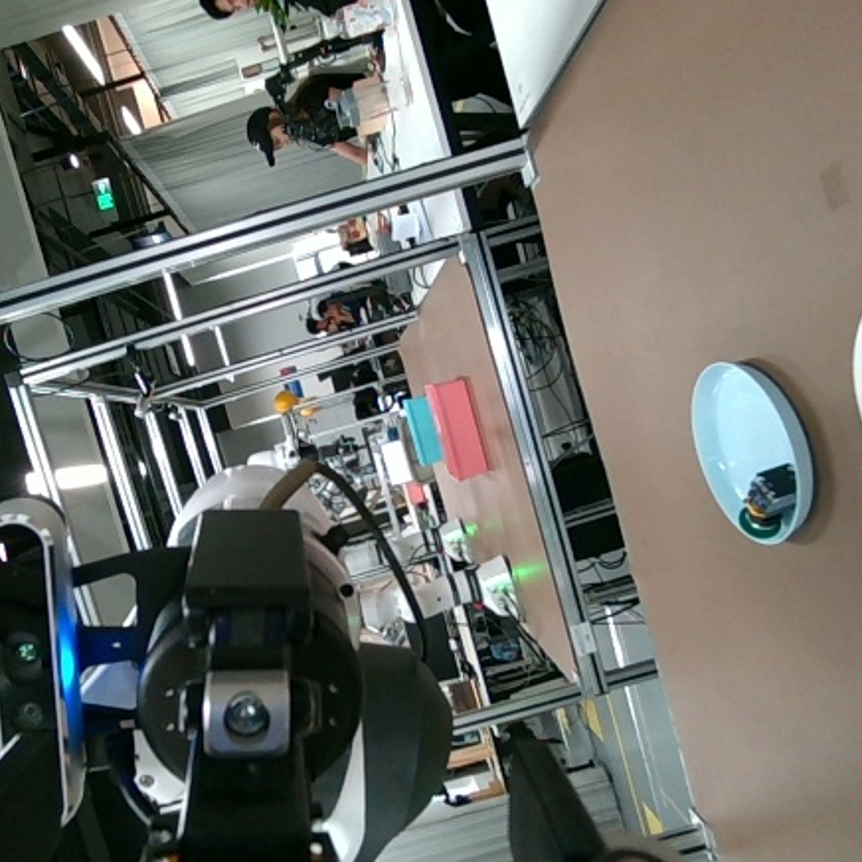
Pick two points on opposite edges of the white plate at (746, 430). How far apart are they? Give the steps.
True span ≈ 17.5 cm
Opposite edges: (728, 364), (778, 541)
Span in pixels = √((778 - 728)² + (541 - 364)²) = 184 px
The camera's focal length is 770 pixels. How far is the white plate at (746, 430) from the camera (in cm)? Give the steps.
Depth = focal length · true span / span in pixels = 770 · 17.5 / 184 = 73.2 cm
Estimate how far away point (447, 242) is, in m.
1.942
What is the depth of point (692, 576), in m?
0.991
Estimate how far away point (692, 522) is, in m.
0.945
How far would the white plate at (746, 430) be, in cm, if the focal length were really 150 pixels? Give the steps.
Depth = focal length · true span / span in pixels = 150 · 17.5 / 184 = 14.3 cm
